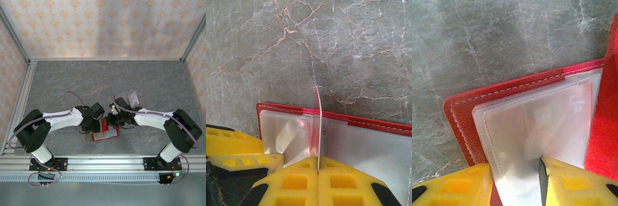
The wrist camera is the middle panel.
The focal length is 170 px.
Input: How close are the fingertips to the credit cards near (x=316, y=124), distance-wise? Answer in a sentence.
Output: From the fingertips, the distance to the credit cards near (x=316, y=124) comes to 4 centimeters.
